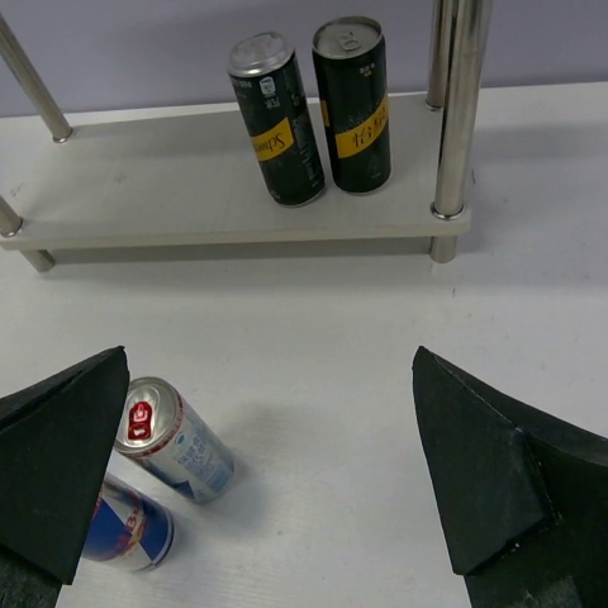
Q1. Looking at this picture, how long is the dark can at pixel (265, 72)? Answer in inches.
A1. 6.0 inches

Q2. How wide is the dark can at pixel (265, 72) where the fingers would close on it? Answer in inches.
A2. 2.1 inches

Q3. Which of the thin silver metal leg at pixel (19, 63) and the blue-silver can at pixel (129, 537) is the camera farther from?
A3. The thin silver metal leg

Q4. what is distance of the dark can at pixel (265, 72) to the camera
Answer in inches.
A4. 14.7 inches

